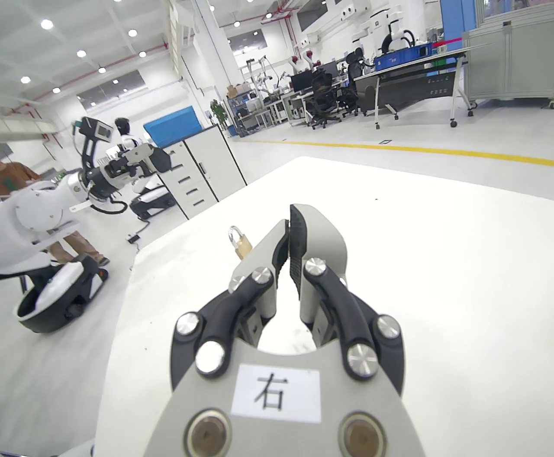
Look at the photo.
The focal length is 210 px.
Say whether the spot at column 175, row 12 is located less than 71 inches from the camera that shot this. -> no
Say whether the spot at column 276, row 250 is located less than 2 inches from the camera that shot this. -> no
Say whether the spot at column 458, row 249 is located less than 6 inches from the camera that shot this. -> no
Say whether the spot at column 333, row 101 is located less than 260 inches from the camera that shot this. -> yes
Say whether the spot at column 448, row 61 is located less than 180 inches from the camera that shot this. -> yes
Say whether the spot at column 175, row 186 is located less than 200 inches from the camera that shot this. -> yes
